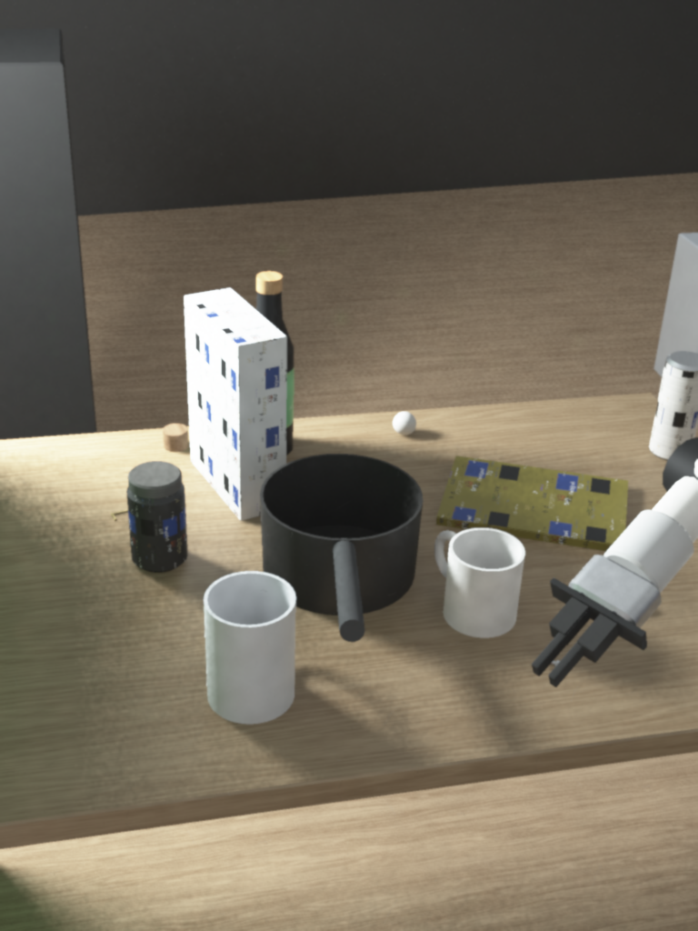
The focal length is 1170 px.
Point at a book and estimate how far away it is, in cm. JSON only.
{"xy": [534, 503], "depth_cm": 137.5}
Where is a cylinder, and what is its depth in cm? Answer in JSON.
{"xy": [175, 437], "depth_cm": 145.9}
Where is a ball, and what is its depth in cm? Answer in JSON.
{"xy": [404, 423], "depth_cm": 150.8}
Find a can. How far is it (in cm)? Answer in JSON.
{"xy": [676, 405], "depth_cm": 144.9}
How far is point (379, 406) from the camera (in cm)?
325.0
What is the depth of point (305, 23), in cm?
443.7
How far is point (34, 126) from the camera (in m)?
2.018
